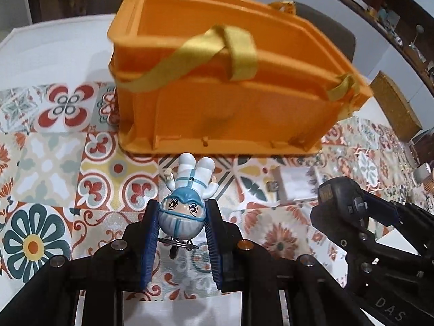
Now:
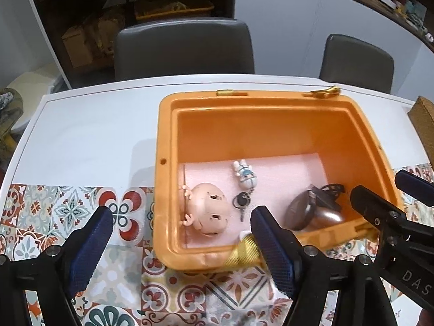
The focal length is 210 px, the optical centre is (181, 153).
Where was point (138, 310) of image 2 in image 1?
[71, 208]
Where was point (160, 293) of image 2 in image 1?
[101, 183]
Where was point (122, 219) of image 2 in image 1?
[70, 108]
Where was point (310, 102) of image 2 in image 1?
[266, 10]
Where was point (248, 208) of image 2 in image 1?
hidden
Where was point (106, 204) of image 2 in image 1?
[56, 96]
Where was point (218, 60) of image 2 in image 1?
hidden
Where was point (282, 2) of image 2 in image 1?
out of view
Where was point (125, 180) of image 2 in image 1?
[80, 77]
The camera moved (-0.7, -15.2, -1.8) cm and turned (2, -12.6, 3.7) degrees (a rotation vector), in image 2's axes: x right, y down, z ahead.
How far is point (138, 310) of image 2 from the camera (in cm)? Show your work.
Same point in image 1: (71, 208)
Lens distortion: too large to triangulate
Estimated depth ≈ 23.3 cm
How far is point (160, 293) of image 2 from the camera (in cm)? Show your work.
Same point in image 1: (101, 183)
Lens distortion: too large to triangulate
Estimated depth ≈ 24.7 cm
